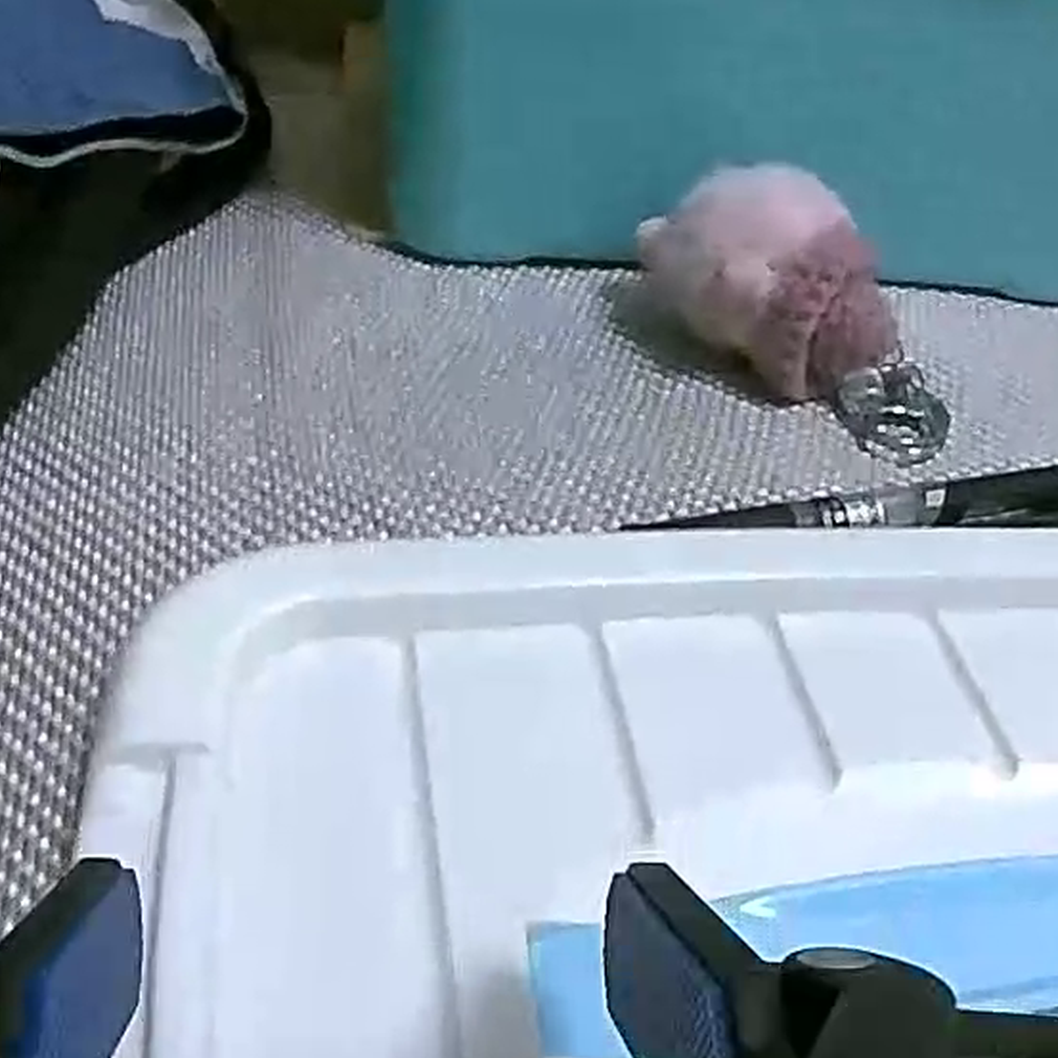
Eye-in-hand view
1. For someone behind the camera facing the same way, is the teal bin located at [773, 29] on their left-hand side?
no
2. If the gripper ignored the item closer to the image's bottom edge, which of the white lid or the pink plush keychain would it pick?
the pink plush keychain
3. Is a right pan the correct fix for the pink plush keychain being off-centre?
yes
